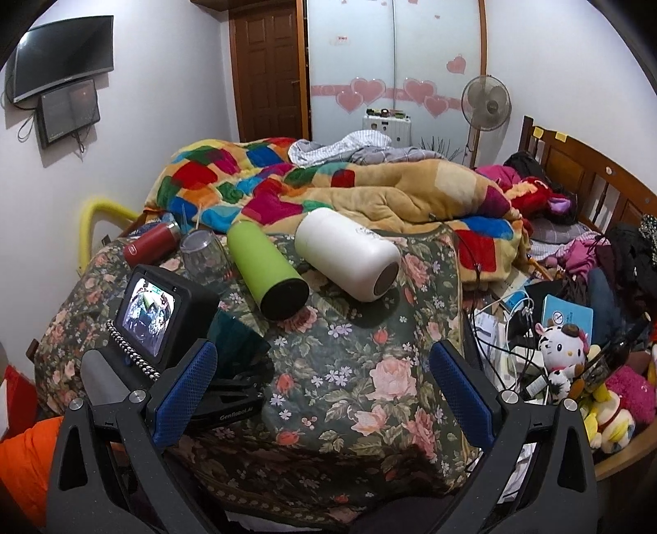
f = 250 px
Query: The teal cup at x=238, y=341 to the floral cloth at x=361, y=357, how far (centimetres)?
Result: 13.6
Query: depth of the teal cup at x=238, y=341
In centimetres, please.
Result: 22.4
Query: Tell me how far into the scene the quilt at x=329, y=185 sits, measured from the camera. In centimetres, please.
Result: 80.3
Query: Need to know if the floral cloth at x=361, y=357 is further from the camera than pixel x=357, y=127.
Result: no
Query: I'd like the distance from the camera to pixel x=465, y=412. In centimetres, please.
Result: 7.3
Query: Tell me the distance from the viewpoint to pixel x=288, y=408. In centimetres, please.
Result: 23.3
